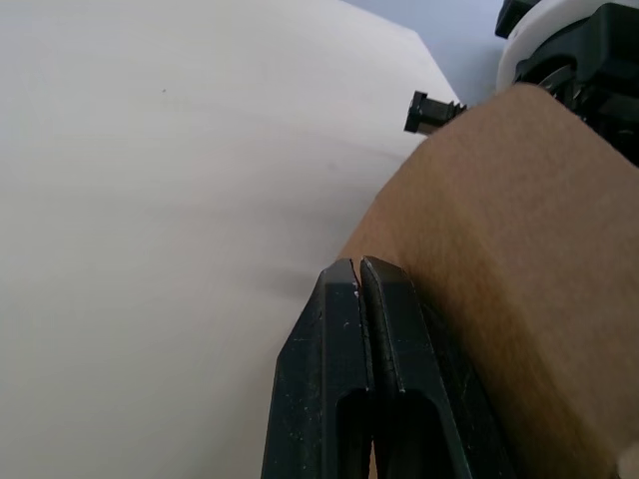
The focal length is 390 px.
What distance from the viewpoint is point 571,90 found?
11.6 cm

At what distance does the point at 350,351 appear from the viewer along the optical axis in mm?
61

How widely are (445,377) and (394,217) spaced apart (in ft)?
0.146

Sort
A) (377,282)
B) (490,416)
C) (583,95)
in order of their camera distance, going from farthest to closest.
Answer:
(583,95)
(377,282)
(490,416)

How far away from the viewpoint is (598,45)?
4.14 inches

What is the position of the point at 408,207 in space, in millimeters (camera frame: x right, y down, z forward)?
(20, -7, 89)

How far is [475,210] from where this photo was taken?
71mm

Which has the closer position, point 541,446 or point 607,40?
point 541,446

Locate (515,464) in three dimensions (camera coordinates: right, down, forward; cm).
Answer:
(3.0, 3.5, 6.0)

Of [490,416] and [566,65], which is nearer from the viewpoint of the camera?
[490,416]

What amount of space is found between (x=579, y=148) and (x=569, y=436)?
0.048 m

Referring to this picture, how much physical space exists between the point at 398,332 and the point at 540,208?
0.033 meters

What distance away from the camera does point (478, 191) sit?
7.3 centimetres

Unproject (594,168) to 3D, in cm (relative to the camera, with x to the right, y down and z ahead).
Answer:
(4.8, -1.2, 6.8)

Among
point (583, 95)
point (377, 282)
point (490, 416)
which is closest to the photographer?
point (490, 416)

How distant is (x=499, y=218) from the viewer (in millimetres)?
69

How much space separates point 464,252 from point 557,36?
0.102 metres

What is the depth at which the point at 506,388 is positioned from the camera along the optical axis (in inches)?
2.43

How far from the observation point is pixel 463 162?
7.7 cm

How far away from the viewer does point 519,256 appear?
65 mm

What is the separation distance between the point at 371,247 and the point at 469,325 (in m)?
0.043

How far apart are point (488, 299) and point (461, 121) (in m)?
0.038
